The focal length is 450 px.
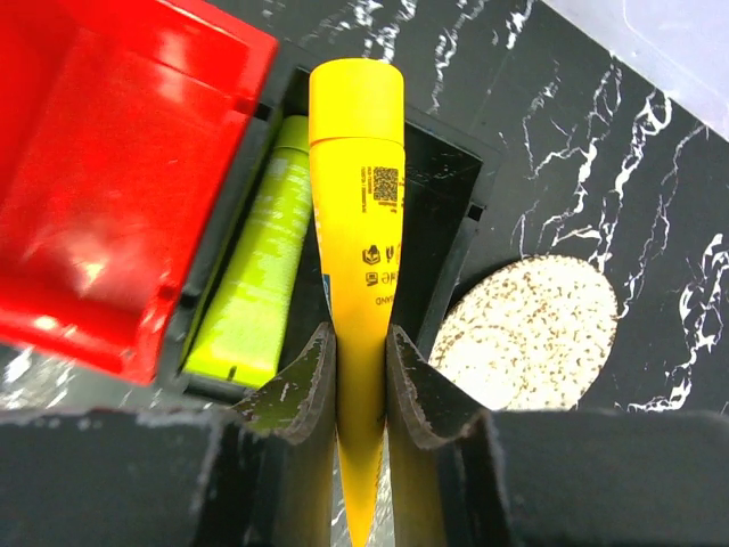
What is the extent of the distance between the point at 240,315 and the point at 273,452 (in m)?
0.195

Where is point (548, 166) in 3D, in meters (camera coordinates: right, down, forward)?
(0.130, -0.081, 0.323)

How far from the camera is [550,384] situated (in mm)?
323

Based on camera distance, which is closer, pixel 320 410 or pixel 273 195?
pixel 320 410

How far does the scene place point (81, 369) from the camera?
25.4cm

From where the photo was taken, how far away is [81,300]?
0.812ft

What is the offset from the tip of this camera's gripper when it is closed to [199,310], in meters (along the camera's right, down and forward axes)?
(-0.075, -0.005, 0.053)

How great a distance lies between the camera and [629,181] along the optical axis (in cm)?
34.0

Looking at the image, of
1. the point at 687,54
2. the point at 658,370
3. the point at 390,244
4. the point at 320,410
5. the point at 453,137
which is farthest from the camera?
the point at 658,370

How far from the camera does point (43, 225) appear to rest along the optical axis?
0.244m

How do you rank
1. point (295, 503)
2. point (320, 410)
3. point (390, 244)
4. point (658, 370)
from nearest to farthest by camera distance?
point (295, 503) < point (320, 410) < point (390, 244) < point (658, 370)

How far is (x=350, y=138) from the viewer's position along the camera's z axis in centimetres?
12.1

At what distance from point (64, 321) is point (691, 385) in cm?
44.5

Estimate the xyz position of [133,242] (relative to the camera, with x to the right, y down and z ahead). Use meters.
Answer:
(-0.136, -0.021, 0.256)

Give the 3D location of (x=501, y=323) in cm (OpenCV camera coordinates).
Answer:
(9.3, 3.1, 31.1)

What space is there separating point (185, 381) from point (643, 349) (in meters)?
0.334

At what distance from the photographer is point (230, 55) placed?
0.210 m

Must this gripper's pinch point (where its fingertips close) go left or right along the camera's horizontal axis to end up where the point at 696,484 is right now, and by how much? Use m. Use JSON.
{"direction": "right", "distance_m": 0.025}

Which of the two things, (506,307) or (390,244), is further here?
(506,307)

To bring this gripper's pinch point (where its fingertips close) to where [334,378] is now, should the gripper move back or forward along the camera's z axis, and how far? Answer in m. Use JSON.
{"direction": "back", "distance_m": 0.037}

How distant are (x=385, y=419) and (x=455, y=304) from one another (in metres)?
0.183

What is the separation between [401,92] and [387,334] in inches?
2.80

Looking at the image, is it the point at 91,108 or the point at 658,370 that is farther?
the point at 658,370

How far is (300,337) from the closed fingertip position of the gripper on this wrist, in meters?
0.137

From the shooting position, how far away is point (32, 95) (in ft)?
0.752

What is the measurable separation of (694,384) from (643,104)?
230 millimetres

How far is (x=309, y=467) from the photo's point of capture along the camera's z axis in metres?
0.067
